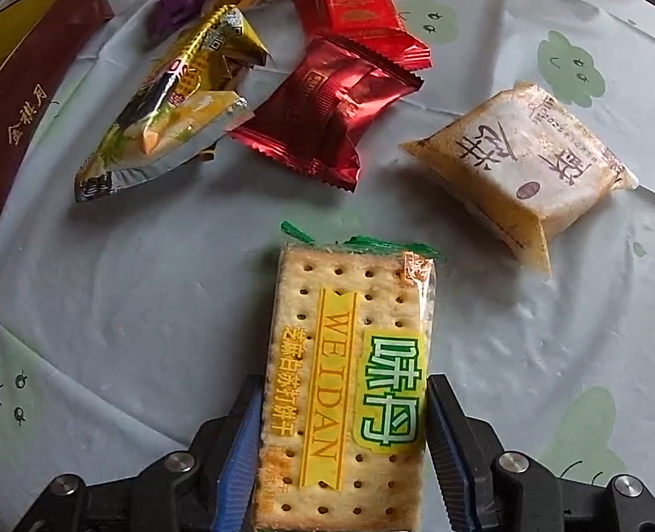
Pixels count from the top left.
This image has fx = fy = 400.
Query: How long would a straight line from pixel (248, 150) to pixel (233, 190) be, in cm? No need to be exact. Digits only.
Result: 2
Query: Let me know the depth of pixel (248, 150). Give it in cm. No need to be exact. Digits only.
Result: 16
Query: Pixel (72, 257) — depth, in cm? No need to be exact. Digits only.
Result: 15
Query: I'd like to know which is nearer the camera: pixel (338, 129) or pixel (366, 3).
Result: pixel (338, 129)
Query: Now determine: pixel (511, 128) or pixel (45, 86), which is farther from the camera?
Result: pixel (45, 86)
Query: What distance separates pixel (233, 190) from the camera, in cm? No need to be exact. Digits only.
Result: 16
